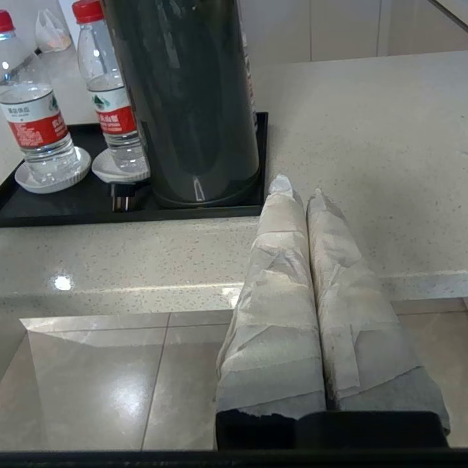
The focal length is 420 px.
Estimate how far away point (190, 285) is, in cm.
40.5
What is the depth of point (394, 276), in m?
0.389
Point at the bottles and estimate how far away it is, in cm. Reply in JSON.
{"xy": [26, 109], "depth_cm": 48.9}
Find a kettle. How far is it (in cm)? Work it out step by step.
Pixel: (188, 97)
Edges: (135, 114), (251, 84)
Apparent size = √((251 - 135)² + (114 - 84)²) = 120 px
Real size ≈ 12.2 cm
Depth = focal length · real size / apparent size = 420 · 12.2 / 120 = 42.7 cm
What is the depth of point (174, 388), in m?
1.273
